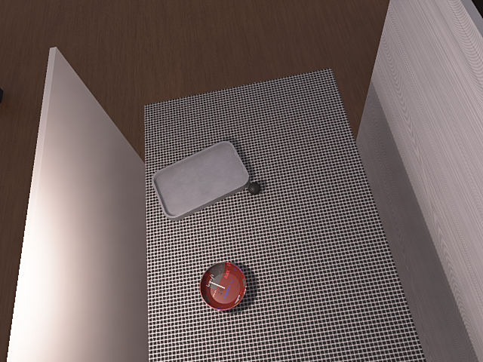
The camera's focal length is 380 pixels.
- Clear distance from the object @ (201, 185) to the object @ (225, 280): 8 inches
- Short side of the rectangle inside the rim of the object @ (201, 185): 7 inches
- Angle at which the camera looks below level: 62°
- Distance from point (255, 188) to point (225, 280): 11 inches
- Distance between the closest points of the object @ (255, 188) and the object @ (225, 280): 9 inches
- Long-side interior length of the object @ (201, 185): 11 inches
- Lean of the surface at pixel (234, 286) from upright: 90°
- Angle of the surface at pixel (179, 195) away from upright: 90°
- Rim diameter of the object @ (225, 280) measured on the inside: 5 inches
